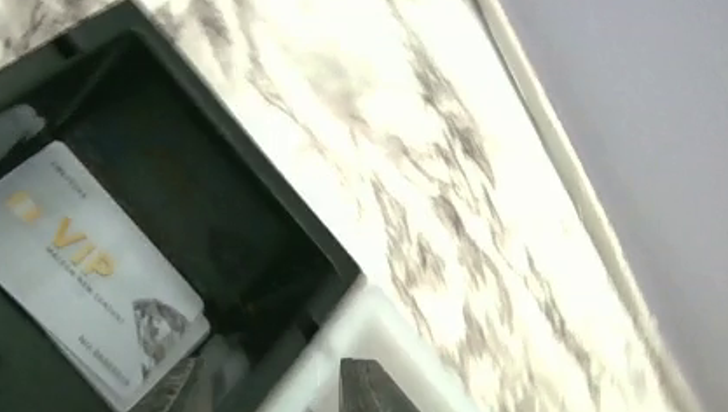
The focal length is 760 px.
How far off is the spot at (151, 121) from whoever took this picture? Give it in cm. 25.9 centimeters.
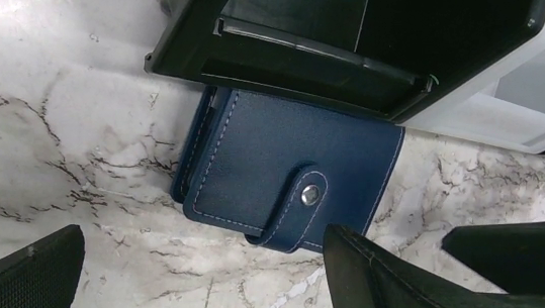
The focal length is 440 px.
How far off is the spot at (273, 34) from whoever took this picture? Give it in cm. 14.6 centimeters.
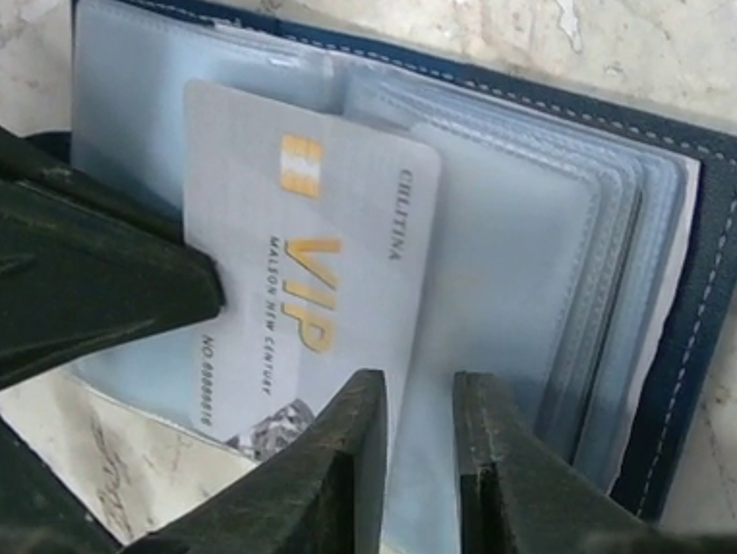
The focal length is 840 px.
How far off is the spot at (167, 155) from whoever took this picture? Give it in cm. 18.5 centimeters.
